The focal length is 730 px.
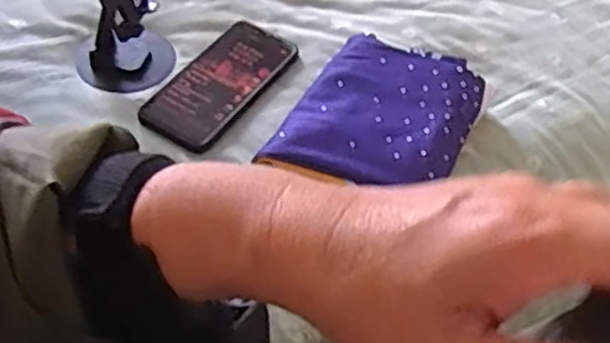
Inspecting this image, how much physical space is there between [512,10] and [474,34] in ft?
0.221

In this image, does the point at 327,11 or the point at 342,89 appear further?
the point at 327,11

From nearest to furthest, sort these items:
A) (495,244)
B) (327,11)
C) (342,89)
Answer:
(495,244) → (342,89) → (327,11)

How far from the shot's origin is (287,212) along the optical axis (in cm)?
23.9

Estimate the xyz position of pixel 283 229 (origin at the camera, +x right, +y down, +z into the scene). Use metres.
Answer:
(-0.007, 0.019, 0.234)

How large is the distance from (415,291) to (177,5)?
0.632 meters

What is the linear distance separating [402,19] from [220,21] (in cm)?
19.4

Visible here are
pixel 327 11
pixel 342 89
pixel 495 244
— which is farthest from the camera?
pixel 327 11

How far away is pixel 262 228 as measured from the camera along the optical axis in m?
0.235

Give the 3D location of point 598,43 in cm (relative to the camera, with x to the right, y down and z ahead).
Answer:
(31.9, -13.8, 79.3)

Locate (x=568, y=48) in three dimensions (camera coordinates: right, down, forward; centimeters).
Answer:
(28.3, -13.1, 78.3)

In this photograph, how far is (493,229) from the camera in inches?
8.02

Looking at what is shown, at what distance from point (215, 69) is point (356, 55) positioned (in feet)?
0.449

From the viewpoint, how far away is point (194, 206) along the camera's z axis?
244 millimetres

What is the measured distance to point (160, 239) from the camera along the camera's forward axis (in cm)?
24.6

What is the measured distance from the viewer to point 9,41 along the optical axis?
73.0 cm

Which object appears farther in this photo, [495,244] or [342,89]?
[342,89]

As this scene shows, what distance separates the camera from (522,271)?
0.655 ft

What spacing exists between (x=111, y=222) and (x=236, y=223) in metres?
0.042

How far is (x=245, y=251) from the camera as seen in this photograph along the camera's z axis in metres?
0.236

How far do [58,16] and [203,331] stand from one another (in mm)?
567

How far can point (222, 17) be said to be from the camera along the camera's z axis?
2.551ft
